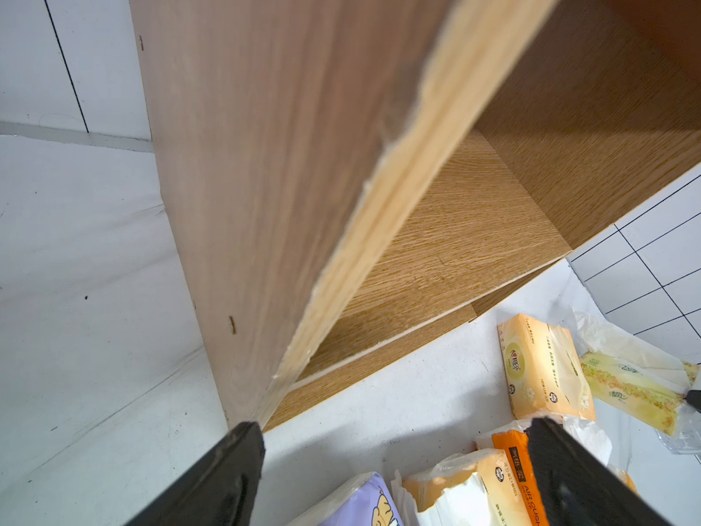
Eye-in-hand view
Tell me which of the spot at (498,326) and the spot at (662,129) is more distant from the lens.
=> The spot at (498,326)
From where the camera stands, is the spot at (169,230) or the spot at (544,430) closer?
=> The spot at (544,430)
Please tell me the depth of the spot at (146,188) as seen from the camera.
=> 34.2 cm
